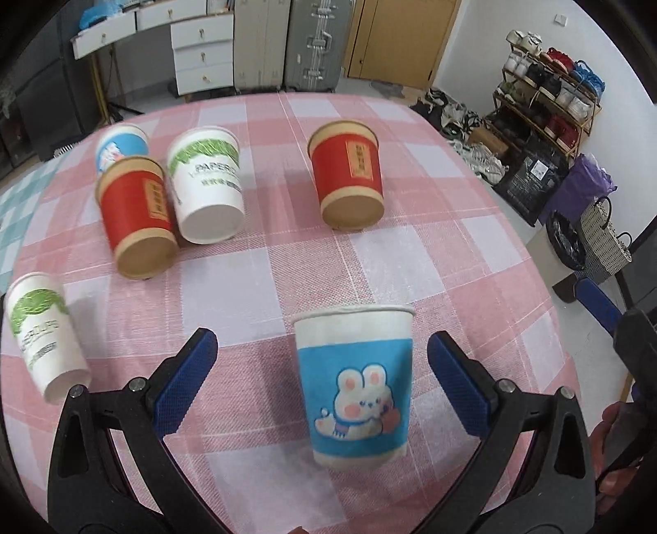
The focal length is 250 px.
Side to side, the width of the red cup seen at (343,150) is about 2 inches.
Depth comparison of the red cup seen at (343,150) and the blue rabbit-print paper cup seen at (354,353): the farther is the red cup.
